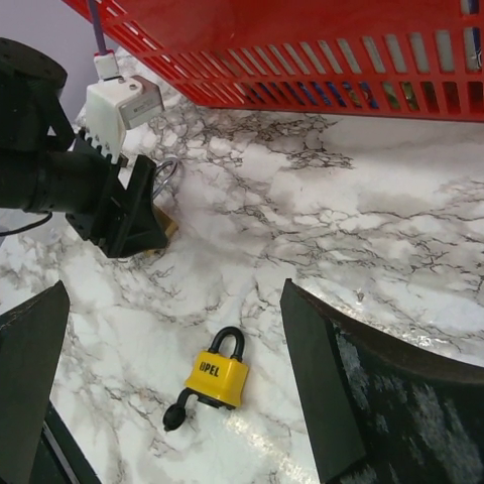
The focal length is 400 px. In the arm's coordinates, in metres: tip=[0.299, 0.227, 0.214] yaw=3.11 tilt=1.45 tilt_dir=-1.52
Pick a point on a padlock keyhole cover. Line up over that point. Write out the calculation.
Padlock keyhole cover: at (176, 415)
Spot straight below the gripper: (341, 384)
Error right in the image ~ -0.140 m
Error up in the image ~ -0.009 m
Image right, in the arm's axes = (cos(yaw), sin(yaw)) = (cos(3.11), sin(3.11)) = (-1.000, 0.032)
Image up, in the arm's axes = (-sin(yaw), cos(yaw)) = (-0.032, -1.000)
Move = error right * image right + error up * image up = -0.140 * (-1.000, 0.032) + (-0.009) * (-0.032, -1.000) = (0.140, 0.005) m
Target = tip + move = (0.299, 0.227) + (0.140, 0.005) = (0.439, 0.232) m
Length of the move = sqrt(0.140**2 + 0.005**2) = 0.140 m
Lined up before moving (within 0.02 m)? 0.140 >= 0.02, so no
